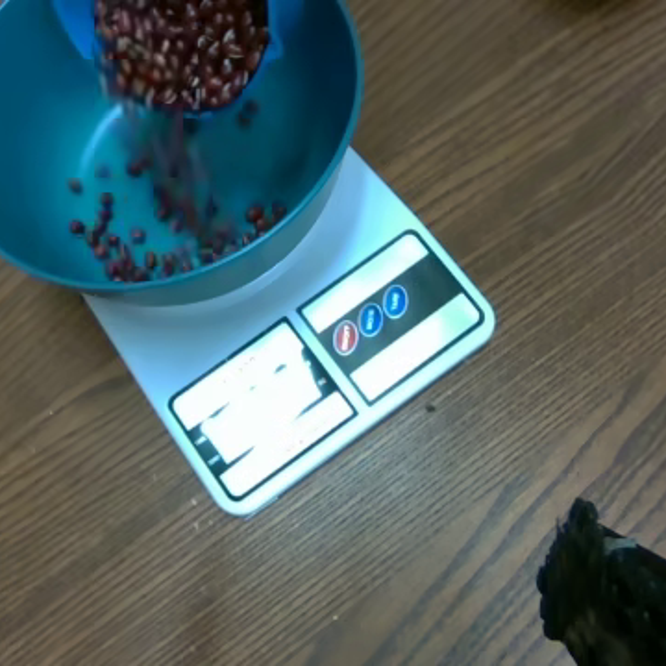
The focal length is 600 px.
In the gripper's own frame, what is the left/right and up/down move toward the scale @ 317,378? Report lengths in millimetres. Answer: right: 20 millimeters, down: 65 millimeters
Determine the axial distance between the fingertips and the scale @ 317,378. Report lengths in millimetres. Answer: 165 millimeters
